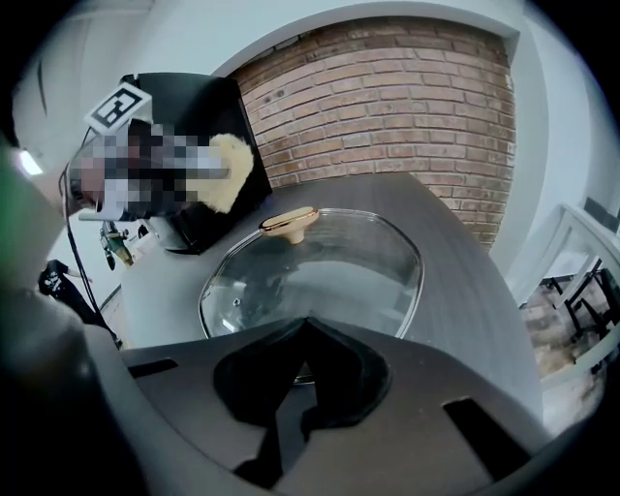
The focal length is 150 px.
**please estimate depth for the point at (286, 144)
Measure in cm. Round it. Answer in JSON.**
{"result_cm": 62}

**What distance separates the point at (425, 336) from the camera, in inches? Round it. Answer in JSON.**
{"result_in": 4}

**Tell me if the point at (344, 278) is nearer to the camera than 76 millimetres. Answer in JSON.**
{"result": false}

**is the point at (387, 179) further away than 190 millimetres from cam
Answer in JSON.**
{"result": true}

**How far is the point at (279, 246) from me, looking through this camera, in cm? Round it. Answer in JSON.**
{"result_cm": 26}

